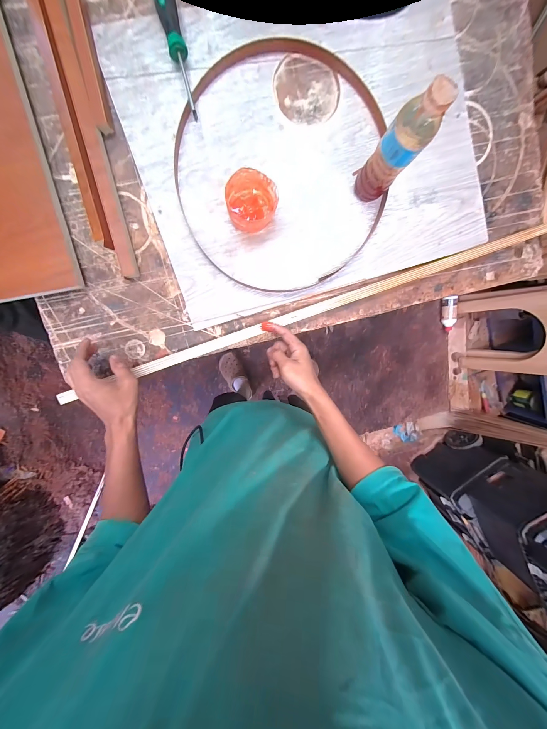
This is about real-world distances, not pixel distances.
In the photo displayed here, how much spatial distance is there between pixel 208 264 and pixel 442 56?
55.7cm

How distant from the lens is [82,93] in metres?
0.378

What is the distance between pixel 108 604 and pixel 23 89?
0.678 metres

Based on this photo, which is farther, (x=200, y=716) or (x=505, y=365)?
(x=505, y=365)

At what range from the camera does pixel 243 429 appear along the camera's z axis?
475 mm

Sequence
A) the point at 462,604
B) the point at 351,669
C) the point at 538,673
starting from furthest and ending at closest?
1. the point at 462,604
2. the point at 538,673
3. the point at 351,669

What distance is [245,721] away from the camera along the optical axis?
136 millimetres

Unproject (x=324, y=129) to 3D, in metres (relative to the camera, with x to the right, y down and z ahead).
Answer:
(0.091, -0.414, 0.445)

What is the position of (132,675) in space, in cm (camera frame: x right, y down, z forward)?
(-8.8, 19.5, 15.8)

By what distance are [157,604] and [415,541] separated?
0.283m

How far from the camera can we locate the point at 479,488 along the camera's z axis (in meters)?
1.166

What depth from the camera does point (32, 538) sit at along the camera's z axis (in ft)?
3.865

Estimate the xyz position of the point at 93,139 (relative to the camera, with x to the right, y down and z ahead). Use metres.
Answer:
(-0.279, -0.348, 0.391)

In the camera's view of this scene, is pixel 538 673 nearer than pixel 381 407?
Yes

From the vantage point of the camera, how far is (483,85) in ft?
1.534

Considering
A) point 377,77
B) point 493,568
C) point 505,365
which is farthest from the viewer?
point 493,568

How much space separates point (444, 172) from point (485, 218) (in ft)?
0.391

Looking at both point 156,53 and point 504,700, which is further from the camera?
point 156,53

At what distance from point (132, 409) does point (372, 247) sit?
503 millimetres

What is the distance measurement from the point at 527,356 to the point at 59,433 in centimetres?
226.0

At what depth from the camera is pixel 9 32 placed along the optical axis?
37.0 cm

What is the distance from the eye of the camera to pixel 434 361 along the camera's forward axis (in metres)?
1.449

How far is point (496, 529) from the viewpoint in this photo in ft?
3.574
